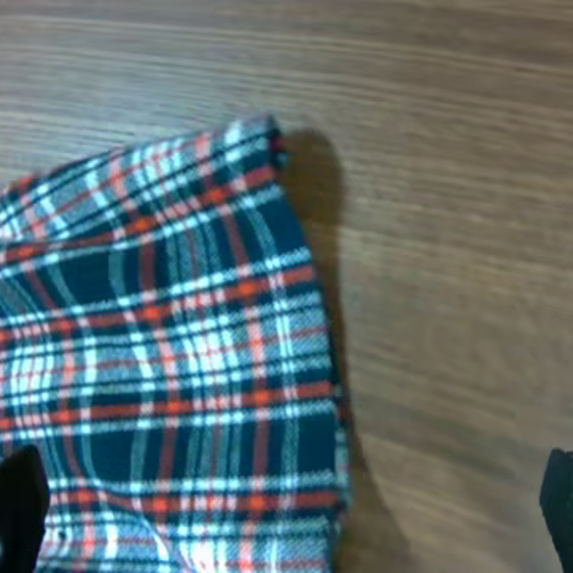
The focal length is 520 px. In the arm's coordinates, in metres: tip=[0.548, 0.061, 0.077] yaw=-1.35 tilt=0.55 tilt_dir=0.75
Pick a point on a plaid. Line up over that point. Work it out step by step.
Plaid: at (83, 320)
Going straight down, the gripper lands at: (381, 397)
Error right in the picture: about -0.119 m
Error up in the picture: about 0.025 m
Picture right, in the arm's axes = (cos(yaw), sin(yaw)) = (cos(-1.35), sin(-1.35)) = (0.219, -0.976)
Picture up, in the arm's axes = (-sin(yaw), cos(yaw)) = (0.976, 0.219)
Move = error right * picture right + error up * picture up = -0.119 * (0.219, -0.976) + 0.025 * (0.976, 0.219) = (-0.002, 0.122) m
Target = tip + move = (0.548, 0.061) + (-0.002, 0.122) = (0.546, 0.183) m
Distance to move = sqrt((-0.002)^2 + 0.122^2) = 0.122 m
Lined up before the move (within 0.02 m)? 0.122 >= 0.02, so no
